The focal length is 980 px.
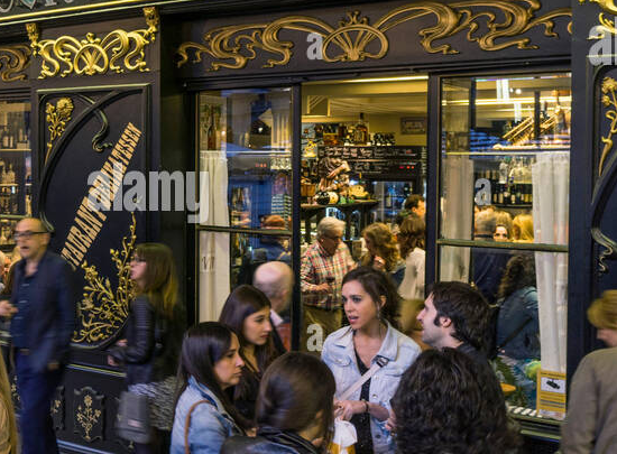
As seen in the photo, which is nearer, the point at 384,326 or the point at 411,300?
the point at 384,326

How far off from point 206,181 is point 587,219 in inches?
111

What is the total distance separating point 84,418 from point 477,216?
3289 mm

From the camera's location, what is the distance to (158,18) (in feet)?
22.5

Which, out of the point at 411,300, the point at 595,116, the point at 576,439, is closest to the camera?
the point at 576,439

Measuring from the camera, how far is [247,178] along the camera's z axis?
278 inches

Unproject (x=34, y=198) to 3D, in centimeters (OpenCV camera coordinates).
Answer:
(-216, -22, 749)

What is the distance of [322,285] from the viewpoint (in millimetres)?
6759

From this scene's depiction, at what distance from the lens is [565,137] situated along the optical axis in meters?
5.86

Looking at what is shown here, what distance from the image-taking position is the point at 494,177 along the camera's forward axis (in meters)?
6.08

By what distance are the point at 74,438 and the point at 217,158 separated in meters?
2.42

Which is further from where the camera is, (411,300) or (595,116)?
(411,300)

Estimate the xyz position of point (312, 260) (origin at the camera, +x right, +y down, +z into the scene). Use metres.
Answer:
(0.02, 0.23, 6.79)

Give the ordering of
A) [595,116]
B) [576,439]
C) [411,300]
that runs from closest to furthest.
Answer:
1. [576,439]
2. [595,116]
3. [411,300]

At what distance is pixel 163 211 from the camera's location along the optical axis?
6.96m

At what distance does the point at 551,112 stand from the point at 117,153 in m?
3.02

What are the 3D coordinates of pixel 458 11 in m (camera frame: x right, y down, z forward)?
(0.86, -1.26, 5.99)

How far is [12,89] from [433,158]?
146 inches

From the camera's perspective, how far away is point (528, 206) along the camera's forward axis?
19.5 feet

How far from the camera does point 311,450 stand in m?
2.80

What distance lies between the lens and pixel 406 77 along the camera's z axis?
6290 mm

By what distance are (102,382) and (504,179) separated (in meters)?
3.24

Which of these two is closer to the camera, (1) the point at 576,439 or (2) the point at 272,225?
(1) the point at 576,439
